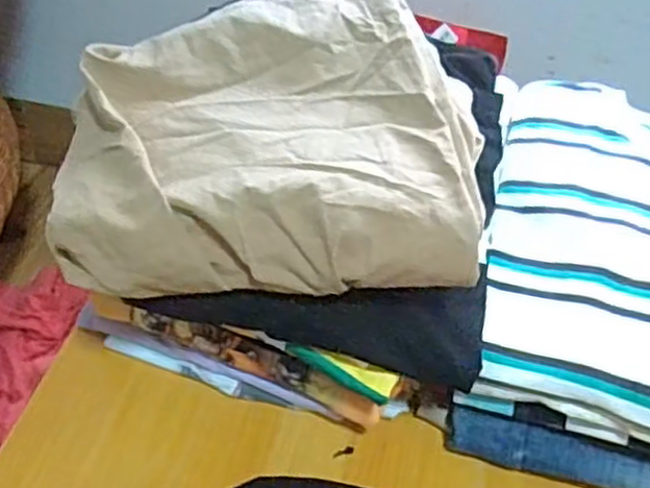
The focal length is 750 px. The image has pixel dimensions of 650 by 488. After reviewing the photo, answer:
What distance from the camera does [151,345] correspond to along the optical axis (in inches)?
20.65

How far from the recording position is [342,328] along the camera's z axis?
426 mm

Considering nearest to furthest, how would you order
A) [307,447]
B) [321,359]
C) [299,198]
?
[299,198] < [321,359] < [307,447]

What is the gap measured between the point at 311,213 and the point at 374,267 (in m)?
0.04

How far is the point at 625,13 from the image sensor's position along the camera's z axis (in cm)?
105.5

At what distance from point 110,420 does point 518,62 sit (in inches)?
33.99

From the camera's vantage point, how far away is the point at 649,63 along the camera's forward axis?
1.08 m

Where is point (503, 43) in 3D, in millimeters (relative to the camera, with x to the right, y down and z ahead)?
(231, -260, 998)

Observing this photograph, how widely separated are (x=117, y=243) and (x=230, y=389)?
151 millimetres

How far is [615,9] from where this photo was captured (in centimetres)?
105.9

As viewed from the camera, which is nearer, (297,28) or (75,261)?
(75,261)

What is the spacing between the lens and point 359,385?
0.43 metres

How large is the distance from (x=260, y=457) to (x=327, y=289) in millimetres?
146

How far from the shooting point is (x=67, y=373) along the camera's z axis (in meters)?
0.51

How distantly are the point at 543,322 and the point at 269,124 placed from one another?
0.20 m

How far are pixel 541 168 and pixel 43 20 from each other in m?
0.91

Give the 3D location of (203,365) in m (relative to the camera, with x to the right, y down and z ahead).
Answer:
(-0.083, 0.083, 0.510)

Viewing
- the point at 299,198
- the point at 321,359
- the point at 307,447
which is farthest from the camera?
the point at 307,447

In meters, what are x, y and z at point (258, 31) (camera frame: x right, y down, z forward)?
(-0.042, -0.132, 0.475)

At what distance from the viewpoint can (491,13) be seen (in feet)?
3.61

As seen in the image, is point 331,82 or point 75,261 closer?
point 75,261

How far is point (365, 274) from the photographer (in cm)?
38.1

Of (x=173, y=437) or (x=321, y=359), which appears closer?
(x=321, y=359)
